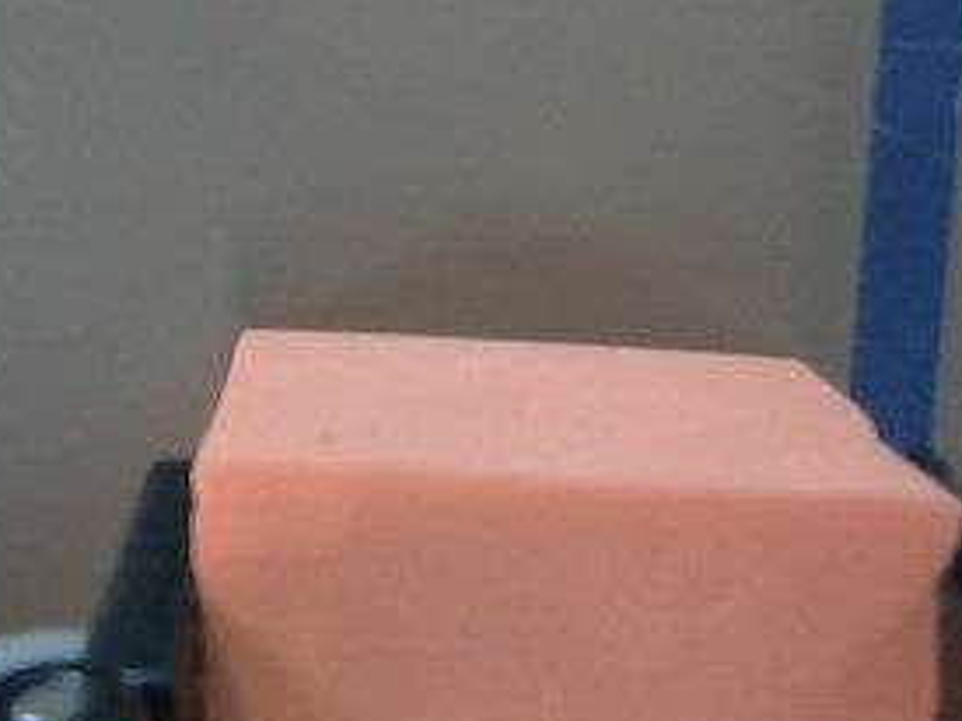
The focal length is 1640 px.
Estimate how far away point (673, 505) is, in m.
0.127
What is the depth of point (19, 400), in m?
0.183
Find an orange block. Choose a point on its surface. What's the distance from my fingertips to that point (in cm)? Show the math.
Where the fingertips would meet: pixel (545, 549), depth ≈ 15.9 cm
Orange block: pixel (575, 614), depth ≈ 12.7 cm
Ahead = object depth - fingertip depth = 12.7 - 15.9 = -3.2 cm
Right of the fingertips ≈ 0.0 cm
Down from the fingertips ≈ -0.3 cm
Straight-line distance = √(ahead² + right² + down²) = √((-3.2)² + 0.0² + (-0.3)²) = 3.2 cm
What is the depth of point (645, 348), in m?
0.183
